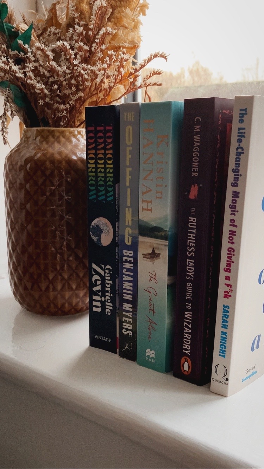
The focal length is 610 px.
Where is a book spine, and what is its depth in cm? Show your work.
Pixel: (231, 248)
Opposite edges: (220, 394), (243, 96)
Apparent size = sqrt((243 - 220)^2 + (394 - 96)^2) = 299 px
True size: about 20.6 cm
Depth = focal length * true size / apparent size = 610 * 20.6 / 299 = 42.0 cm
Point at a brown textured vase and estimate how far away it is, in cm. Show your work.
Pixel: (47, 220)
Opposite edges: (46, 128), (50, 314)
Apparent size = sqrt((50 - 46)^2 + (314 - 128)^2) = 186 px
True size: about 16.4 cm
Depth = focal length * true size / apparent size = 610 * 16.4 / 186 = 53.8 cm
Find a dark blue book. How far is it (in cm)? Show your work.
Pixel: (102, 223)
Opposite edges: (102, 107), (104, 349)
Apparent size = sqrt((104 - 102)^2 + (349 - 107)^2) = 242 px
True size: about 19.3 cm
Depth = focal length * true size / apparent size = 610 * 19.3 / 242 = 48.6 cm
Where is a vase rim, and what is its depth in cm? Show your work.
Pixel: (54, 128)
Opposite edges: (23, 129), (84, 128)
Apparent size = sqrt((84 - 23)^2 + (129 - 128)^2) = 61 px
True size: about 5.4 cm
Depth = focal length * true size / apparent size = 610 * 5.4 / 61 = 54.0 cm
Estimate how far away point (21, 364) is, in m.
0.477
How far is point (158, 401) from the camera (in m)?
0.434
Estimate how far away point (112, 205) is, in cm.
47.7
